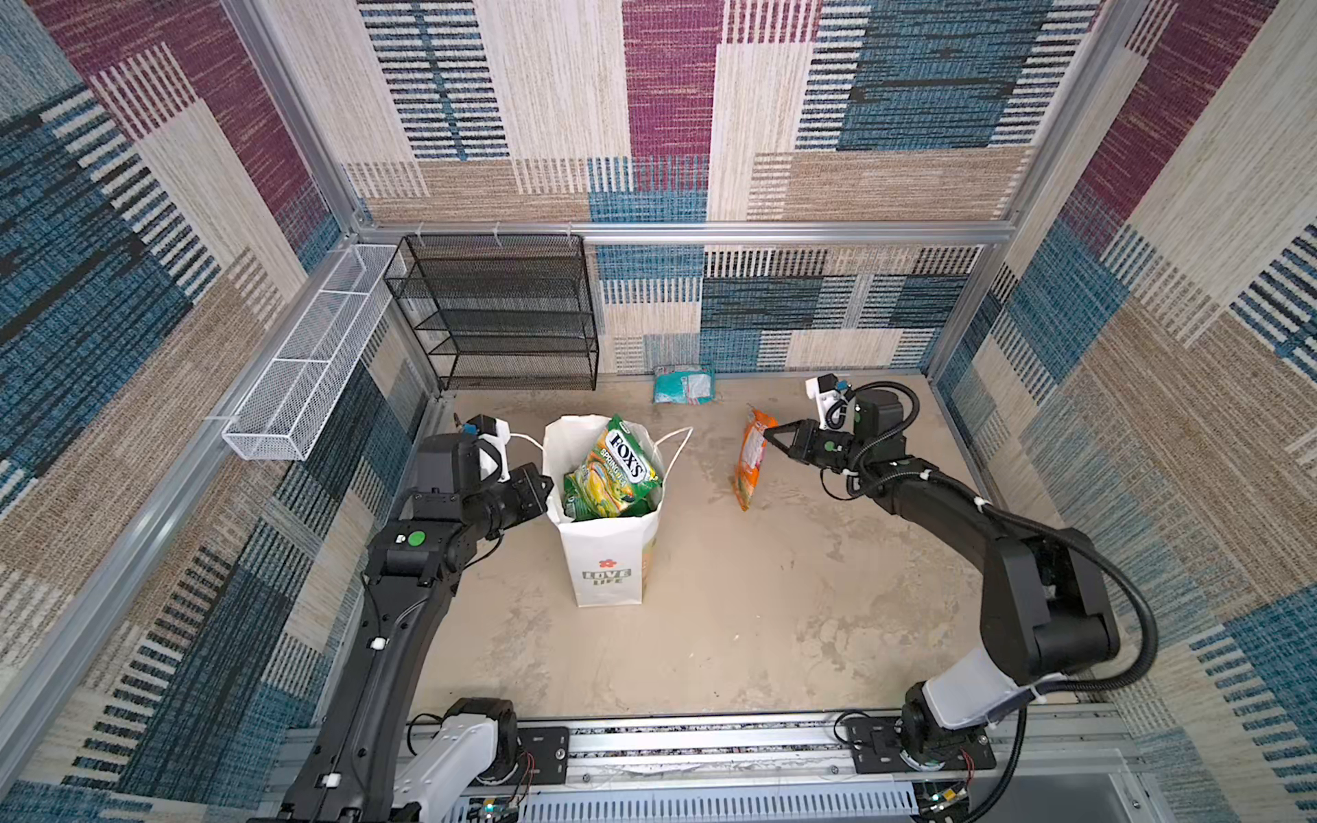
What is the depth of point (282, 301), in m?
0.784
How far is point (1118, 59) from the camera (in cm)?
76.5
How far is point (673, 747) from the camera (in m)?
0.767
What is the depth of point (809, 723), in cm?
79.0
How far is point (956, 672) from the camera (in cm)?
60.4
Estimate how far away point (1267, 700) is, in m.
0.588
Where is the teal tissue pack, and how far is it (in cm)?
(669, 386), 118.7 cm
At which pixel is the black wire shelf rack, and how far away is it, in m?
(490, 311), 1.125 m
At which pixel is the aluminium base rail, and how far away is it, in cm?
(1101, 774), 75.0 cm
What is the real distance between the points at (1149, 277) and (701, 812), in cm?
95.5
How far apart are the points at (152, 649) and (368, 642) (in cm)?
34.7
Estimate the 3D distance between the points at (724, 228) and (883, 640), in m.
0.782
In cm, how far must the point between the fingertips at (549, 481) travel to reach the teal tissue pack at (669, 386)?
50.2
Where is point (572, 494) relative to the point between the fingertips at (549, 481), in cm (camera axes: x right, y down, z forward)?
1.3, 3.2, 11.3
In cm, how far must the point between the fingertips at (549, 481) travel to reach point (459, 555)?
24.9
